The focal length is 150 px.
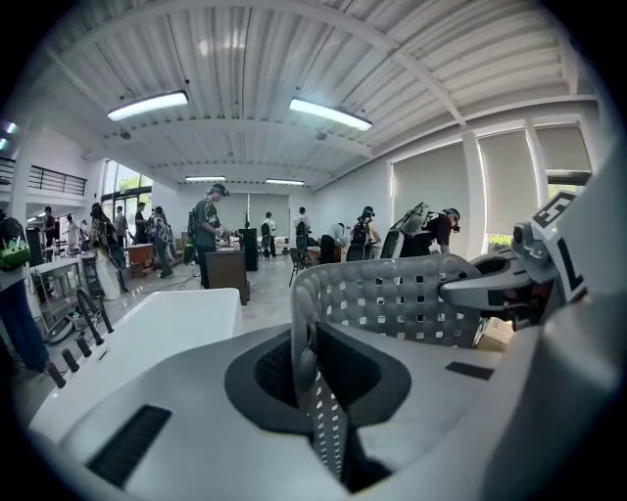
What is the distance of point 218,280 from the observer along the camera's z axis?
169.9cm

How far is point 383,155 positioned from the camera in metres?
2.88

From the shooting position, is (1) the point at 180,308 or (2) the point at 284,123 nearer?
(1) the point at 180,308

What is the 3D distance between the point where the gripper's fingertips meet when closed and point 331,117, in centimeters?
238.6

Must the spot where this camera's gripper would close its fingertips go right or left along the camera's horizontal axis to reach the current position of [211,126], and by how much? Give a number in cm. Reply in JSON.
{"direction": "left", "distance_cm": 165.7}

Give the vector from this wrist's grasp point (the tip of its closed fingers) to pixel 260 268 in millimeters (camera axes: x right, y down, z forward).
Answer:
(-1393, 430, 3651)

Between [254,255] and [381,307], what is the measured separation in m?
3.72

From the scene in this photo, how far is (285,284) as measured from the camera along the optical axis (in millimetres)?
2740

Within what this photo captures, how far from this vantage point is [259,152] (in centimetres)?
310.6

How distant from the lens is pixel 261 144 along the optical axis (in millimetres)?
2767

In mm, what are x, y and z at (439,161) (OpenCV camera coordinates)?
(2197, -1540, 1875)

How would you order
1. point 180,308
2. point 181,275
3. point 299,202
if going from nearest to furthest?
point 180,308
point 181,275
point 299,202

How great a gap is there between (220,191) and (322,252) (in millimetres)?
2697

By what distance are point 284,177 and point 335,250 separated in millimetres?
2806

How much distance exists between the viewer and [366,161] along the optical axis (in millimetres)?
3176

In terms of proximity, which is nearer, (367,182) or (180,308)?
(180,308)

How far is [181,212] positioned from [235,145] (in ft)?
10.72

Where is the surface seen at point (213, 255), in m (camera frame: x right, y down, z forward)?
(-1.235, 0.069, 1.637)

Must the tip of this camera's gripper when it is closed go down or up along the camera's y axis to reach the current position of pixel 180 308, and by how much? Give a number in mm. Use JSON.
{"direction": "down", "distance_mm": 321}

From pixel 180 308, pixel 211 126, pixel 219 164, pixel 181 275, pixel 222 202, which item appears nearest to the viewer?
pixel 180 308

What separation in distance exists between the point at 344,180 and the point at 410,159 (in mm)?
2174

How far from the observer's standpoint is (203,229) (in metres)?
1.71

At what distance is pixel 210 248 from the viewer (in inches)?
70.79

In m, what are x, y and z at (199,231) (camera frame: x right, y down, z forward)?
(-1.517, -0.254, 1.696)

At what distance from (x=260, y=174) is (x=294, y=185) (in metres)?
1.45

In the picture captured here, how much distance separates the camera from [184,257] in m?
1.69

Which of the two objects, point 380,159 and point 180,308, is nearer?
point 180,308
